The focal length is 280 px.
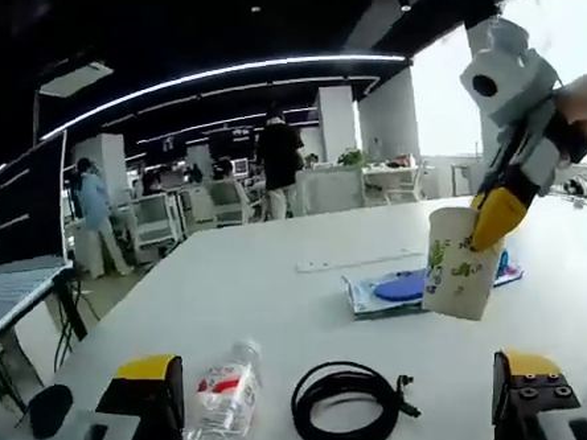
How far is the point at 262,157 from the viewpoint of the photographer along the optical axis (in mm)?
2890

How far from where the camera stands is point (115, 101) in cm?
394.2

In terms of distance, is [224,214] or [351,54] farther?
[351,54]

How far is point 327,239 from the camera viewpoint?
0.822m

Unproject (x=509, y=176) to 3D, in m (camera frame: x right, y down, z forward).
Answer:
(0.148, -0.033, 0.149)

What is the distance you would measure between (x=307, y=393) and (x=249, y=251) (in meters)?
0.583

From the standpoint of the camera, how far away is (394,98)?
16.146 ft

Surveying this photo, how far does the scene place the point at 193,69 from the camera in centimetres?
387.3

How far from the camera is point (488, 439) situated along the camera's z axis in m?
0.142

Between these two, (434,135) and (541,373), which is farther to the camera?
(434,135)

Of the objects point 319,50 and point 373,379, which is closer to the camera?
point 373,379

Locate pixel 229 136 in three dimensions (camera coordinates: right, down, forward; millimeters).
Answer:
(-869, -1094, 3526)

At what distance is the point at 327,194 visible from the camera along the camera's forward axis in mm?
1819

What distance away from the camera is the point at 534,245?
50.4 cm

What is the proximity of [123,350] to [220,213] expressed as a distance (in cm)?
275.7

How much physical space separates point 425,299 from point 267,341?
0.257m

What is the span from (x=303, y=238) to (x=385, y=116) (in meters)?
5.527

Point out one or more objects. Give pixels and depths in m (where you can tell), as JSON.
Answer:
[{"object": "long white strip", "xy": [354, 260], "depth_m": 0.626}, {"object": "clear plastic bottle", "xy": [225, 404]}, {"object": "blue disc", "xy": [393, 288], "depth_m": 0.438}, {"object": "coiled black cable", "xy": [345, 407]}]
